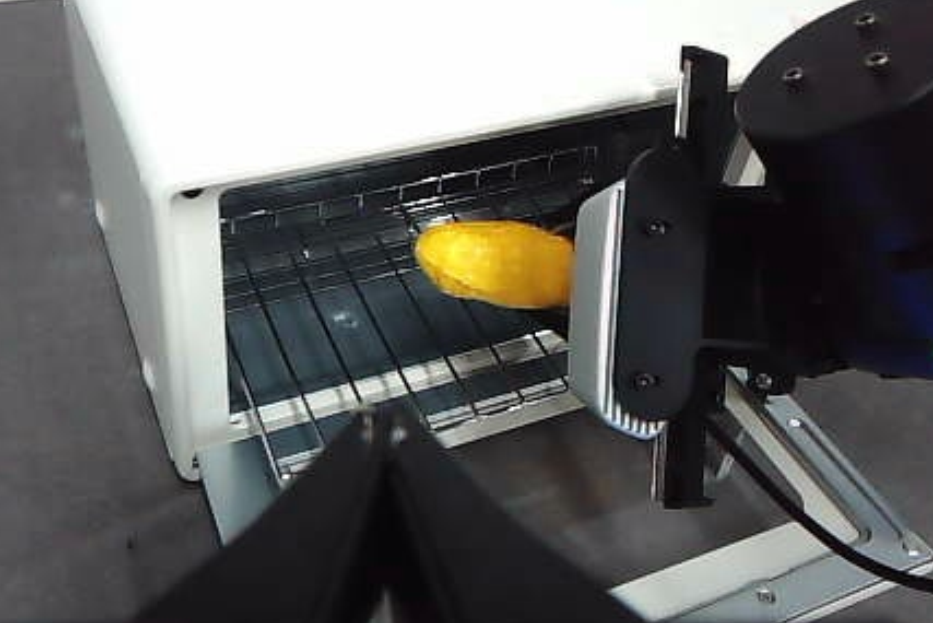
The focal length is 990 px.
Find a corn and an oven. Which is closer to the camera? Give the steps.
Corn: pixel (497, 263), depth ≈ 33.1 cm
Oven: pixel (390, 16), depth ≈ 42.8 cm
Compare the depths: 33.1 < 42.8
Closer to the camera: corn
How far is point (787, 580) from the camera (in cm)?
41.1
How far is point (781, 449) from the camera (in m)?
0.507
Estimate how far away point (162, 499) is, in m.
0.471
